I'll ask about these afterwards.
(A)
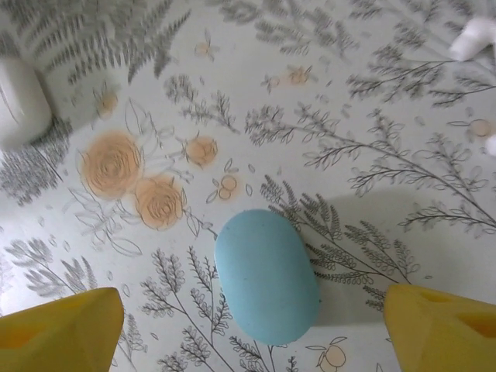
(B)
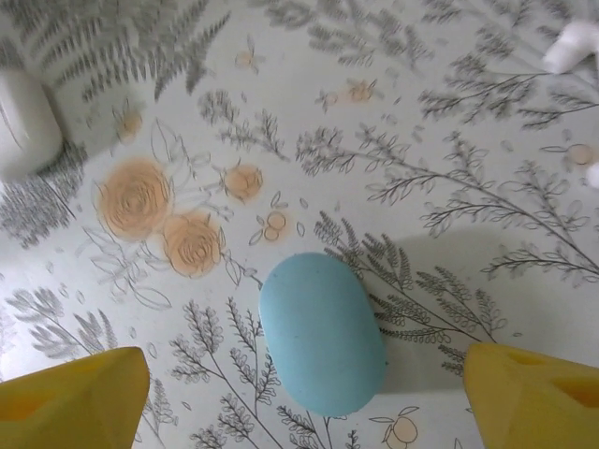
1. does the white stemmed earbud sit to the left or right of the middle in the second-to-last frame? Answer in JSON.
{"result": "right"}
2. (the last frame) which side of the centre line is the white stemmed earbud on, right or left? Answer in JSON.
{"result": "right"}
